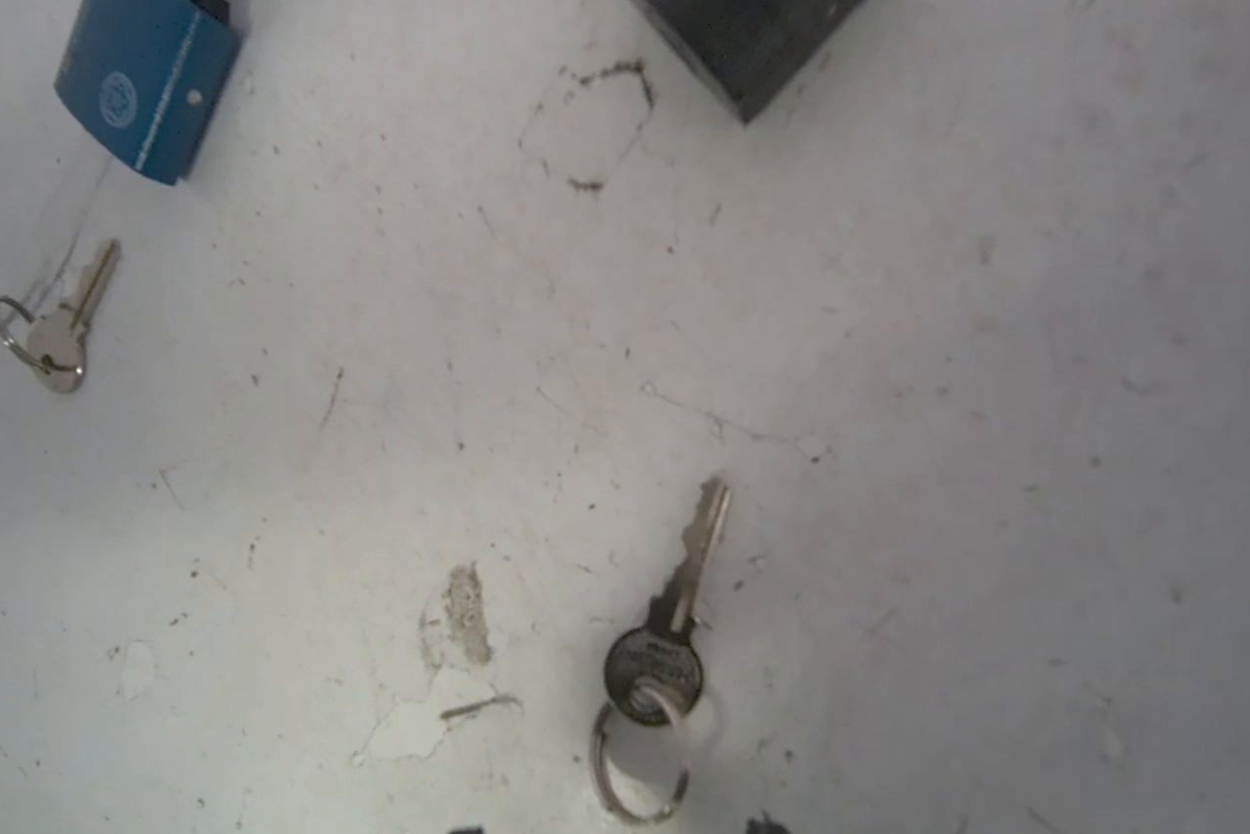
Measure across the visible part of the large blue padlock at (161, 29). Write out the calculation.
Real span: about 3.6 cm
Opposite edges: (82, 2), (236, 55)
Apparent span = sqrt((236 - 82)^2 + (55 - 2)^2) = 163 px
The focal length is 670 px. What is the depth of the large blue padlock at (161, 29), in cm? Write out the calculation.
Distance = focal length * real span / apparent span = 670 * 3.6 / 163 = 14.8 cm
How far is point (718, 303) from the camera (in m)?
0.106
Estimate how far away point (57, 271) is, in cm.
17.4
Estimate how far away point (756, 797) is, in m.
0.107
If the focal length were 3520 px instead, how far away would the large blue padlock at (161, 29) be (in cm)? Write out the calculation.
Distance = focal length * real span / apparent span = 3520 * 3.6 / 163 = 77.7 cm
